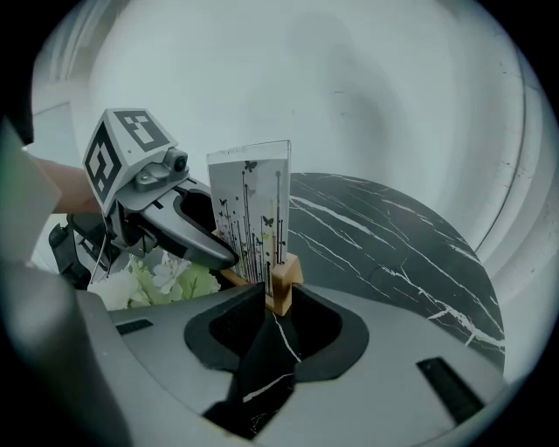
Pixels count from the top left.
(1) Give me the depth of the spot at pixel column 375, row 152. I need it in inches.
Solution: That's 14.7 in.
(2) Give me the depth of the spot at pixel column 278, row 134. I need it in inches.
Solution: That's 17.4 in.
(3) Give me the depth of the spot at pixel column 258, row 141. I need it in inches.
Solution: That's 18.5 in.
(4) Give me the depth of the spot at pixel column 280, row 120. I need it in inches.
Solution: That's 16.2 in.
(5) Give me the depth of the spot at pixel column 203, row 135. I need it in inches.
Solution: That's 19.2 in.
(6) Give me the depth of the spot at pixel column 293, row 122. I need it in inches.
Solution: That's 16.0 in.
